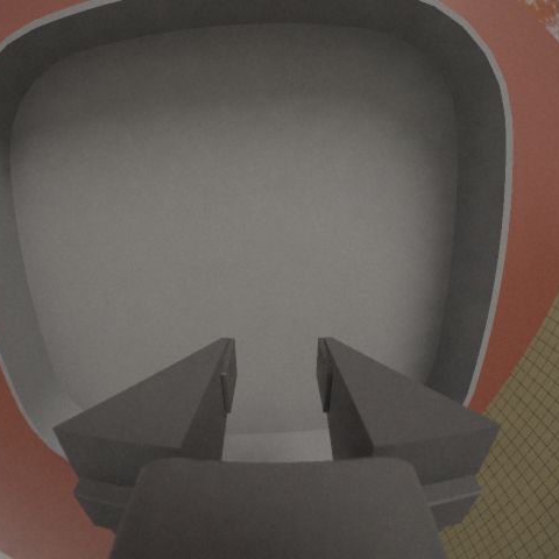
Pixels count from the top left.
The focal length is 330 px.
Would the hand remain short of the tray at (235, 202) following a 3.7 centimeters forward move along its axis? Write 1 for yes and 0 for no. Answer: 1
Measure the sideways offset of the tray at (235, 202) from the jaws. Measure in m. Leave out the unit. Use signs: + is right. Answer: -0.020
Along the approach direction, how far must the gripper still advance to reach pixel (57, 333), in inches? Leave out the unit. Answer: 1.9
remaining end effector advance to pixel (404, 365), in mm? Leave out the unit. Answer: 58
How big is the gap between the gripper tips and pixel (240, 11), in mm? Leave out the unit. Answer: 152
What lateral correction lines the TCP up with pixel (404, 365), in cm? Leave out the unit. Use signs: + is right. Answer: +8.1
